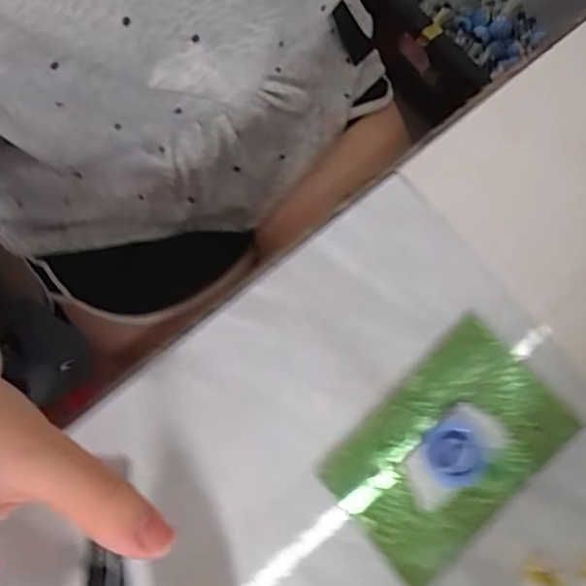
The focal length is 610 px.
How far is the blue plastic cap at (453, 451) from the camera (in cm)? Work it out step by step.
Edges: (436, 424), (474, 482)
Actual size ~ 2.9 cm
Apparent size = sqrt((474 - 436)**2 + (482 - 424)**2) = 69 px
Distance from the camera = focal length * actual size / apparent size = 610 * 2.9 / 69 = 25.6 cm
